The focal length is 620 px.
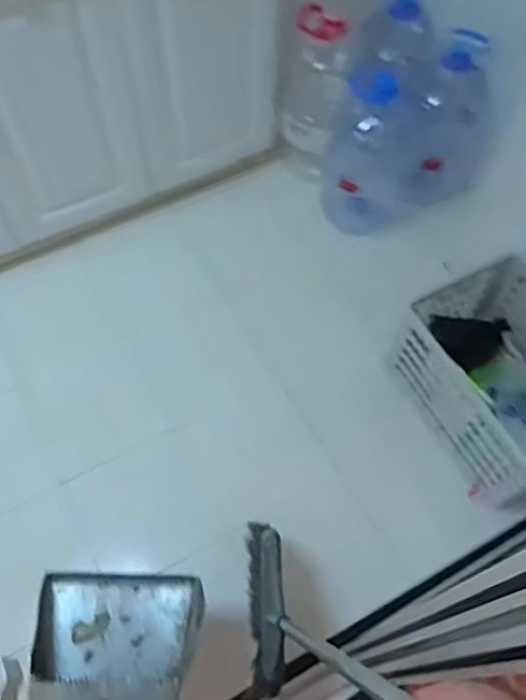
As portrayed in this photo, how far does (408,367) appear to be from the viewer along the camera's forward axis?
59.53 inches

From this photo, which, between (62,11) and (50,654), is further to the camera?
(62,11)

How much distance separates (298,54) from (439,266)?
0.68m

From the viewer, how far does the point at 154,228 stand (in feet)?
6.63

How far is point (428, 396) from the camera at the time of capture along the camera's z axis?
57.25 inches

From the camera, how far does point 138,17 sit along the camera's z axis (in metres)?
1.37

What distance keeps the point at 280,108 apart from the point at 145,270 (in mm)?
616

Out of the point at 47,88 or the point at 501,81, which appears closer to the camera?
the point at 47,88

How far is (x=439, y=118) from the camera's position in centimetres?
176.9

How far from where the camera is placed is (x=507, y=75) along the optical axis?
1.67 meters

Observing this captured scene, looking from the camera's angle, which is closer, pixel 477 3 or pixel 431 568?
pixel 431 568

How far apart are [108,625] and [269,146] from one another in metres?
1.36

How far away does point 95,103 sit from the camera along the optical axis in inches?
57.67

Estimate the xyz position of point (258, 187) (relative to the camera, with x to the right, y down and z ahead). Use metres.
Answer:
(-0.015, -0.513, 1.995)

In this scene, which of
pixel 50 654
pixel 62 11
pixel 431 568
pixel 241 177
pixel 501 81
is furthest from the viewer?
pixel 241 177

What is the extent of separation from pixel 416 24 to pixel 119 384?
1257 mm

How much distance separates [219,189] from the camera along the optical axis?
200.6cm

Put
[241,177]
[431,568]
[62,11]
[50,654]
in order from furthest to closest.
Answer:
[241,177]
[431,568]
[62,11]
[50,654]

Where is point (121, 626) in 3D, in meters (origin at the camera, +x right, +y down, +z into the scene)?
(-0.246, 0.478, 1.052)

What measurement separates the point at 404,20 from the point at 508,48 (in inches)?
11.04

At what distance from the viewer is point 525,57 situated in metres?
1.62

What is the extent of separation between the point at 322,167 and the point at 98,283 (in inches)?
30.47

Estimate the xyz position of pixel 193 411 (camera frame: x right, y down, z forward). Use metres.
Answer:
(-0.192, 0.169, 1.696)
